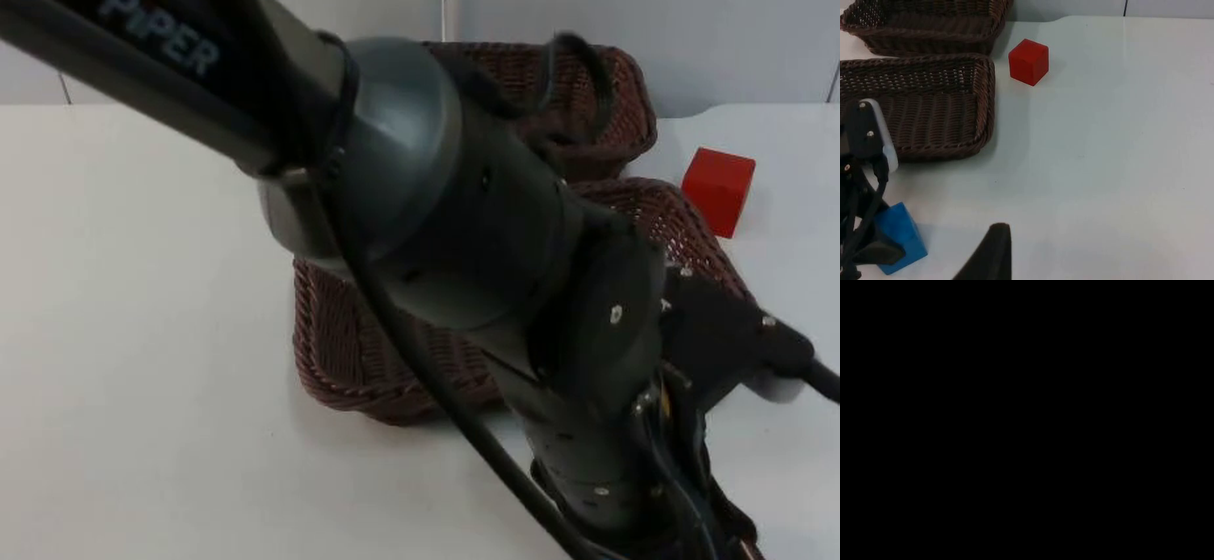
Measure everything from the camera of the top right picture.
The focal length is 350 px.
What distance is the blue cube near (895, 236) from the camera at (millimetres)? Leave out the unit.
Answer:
376
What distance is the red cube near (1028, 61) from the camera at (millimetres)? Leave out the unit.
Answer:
559
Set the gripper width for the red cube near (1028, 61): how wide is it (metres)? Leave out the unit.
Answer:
0.074
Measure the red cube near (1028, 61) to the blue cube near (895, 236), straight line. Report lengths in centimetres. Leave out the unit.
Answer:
32.6
